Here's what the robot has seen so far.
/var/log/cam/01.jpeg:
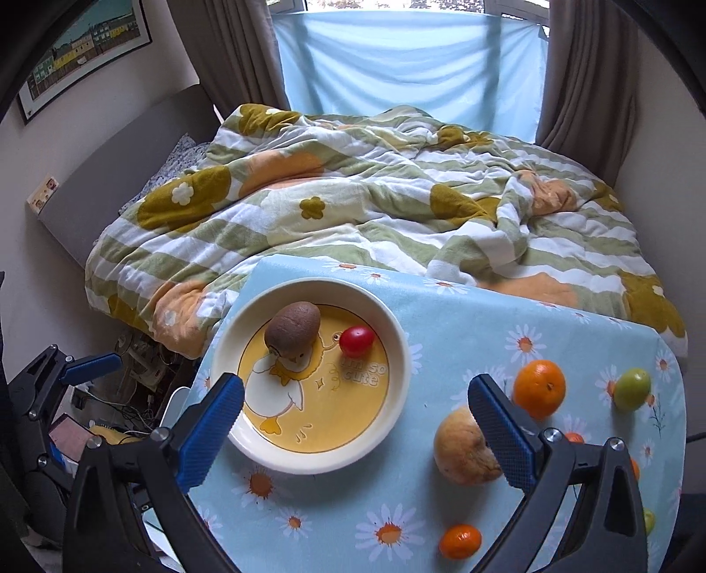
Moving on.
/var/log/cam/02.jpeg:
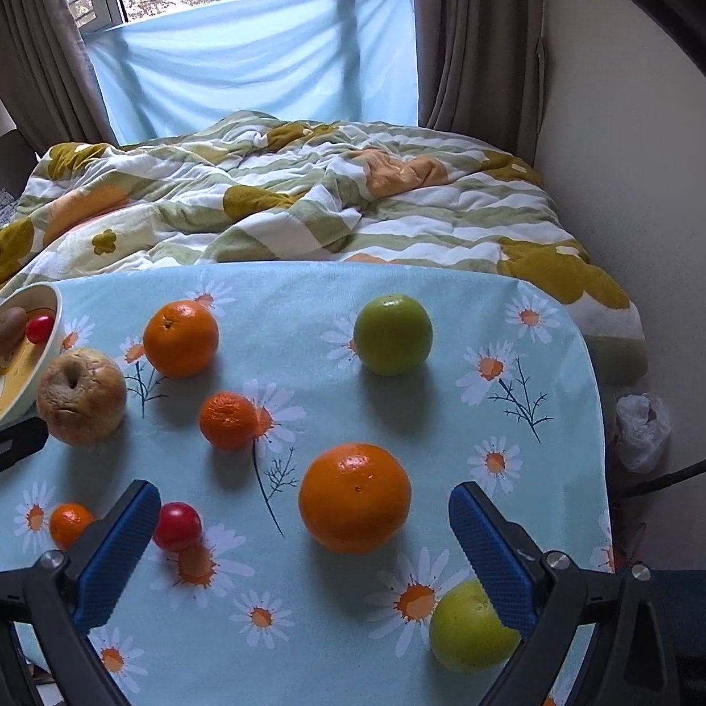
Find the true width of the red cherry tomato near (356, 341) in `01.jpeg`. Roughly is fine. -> 3cm
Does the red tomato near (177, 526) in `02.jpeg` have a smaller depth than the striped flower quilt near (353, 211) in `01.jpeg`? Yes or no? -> yes
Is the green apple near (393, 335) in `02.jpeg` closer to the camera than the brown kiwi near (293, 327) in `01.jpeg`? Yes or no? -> yes
